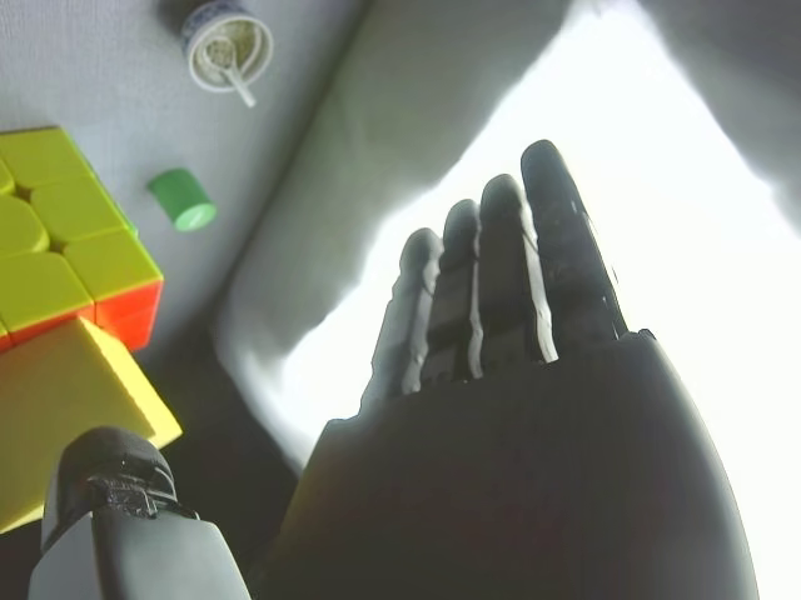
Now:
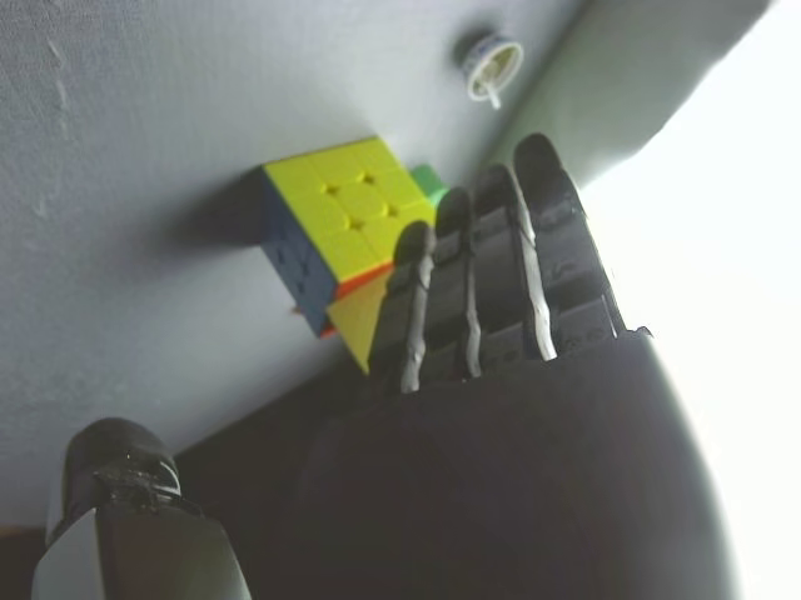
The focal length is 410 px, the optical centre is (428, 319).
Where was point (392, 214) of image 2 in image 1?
[55, 245]
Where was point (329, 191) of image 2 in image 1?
out of view
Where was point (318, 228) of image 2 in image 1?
out of view
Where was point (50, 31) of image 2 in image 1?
out of view
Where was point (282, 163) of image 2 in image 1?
out of view
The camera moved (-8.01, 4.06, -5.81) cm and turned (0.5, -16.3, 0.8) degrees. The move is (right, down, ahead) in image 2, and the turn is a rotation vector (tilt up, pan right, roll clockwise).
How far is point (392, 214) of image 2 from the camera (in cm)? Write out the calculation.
Match in image 1: (55, 245)
Lens distortion: small
With the camera's turn undone = (55, 245) rotated by (-0.5, 16.3, -0.8) degrees = (228, 265)
Disparity in x = 228 − 392 = -164 px
Pixels from centre = 228 − 428 = -200 px
Depth = (focal length × move right − pixels from centre × move ahead) ÷ disparity = (410 × (-8.01) − (-200) × (-5.81)) ÷ (-164) = (-3284.1 − 1162) ÷ (-164) = -4446.1 ÷ (-164) = 27.1 cm
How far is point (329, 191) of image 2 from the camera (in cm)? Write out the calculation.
Match in image 1: out of view, so can't triangulate
Depth by eye ≈ 25.9 cm
